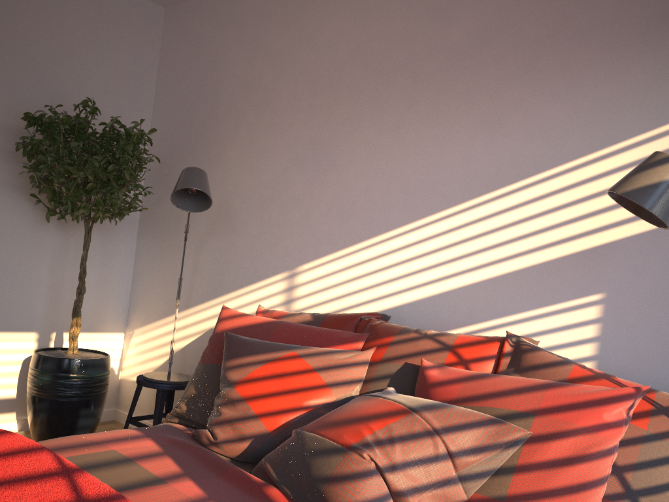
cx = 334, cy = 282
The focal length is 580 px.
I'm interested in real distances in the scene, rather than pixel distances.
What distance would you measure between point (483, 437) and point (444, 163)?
1414 mm

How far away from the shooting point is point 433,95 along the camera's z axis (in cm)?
268

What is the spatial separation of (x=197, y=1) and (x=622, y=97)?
2.85 m

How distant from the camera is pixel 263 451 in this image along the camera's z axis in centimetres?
194

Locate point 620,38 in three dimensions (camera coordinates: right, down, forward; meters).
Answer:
(1.09, -0.92, 2.19)

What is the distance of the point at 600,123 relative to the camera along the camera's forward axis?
2.21 metres

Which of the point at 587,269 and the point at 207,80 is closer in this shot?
the point at 587,269

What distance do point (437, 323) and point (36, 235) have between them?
8.24 feet

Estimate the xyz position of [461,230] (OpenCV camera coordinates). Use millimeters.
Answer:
(558, -230, 2538)

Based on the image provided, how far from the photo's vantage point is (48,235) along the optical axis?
3.59 metres

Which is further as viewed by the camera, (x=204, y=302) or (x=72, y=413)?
(x=204, y=302)

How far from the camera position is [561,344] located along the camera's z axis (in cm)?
224

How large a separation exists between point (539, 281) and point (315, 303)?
117 cm

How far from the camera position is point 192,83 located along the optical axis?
150 inches

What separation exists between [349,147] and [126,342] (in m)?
2.19

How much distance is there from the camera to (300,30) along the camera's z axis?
3.24 metres

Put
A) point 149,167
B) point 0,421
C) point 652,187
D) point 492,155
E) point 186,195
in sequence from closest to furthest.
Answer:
point 652,187, point 492,155, point 186,195, point 0,421, point 149,167

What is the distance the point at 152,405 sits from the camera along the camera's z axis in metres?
3.81

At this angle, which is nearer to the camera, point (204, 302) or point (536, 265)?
point (536, 265)

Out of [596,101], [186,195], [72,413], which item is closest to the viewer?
[596,101]

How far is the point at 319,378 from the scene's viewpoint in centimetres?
212

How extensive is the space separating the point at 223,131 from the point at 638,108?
233 cm

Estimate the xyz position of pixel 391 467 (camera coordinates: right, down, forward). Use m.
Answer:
(0.15, 0.48, 1.49)
